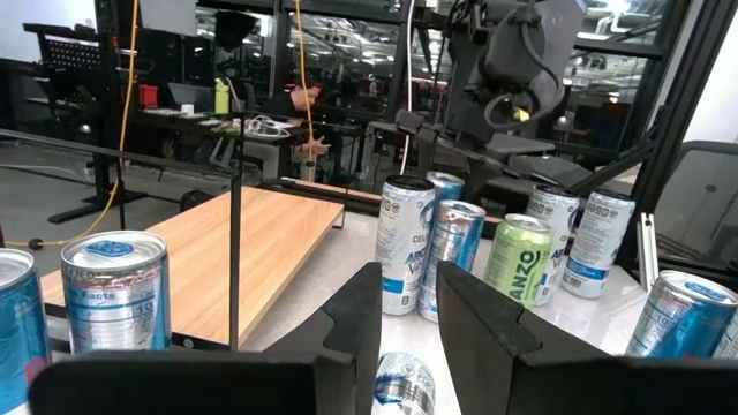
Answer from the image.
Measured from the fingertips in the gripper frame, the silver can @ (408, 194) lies 2.6 cm right, 5.8 cm down and 26.6 cm forward.
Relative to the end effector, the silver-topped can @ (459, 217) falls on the right.
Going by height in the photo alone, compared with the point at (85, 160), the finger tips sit lower.
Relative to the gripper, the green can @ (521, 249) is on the right.
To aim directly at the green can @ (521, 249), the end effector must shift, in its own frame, down.
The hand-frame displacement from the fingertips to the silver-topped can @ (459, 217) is 8.1 cm right, 8.5 cm down and 27.3 cm forward.
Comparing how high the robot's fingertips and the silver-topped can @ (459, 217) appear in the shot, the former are lower.
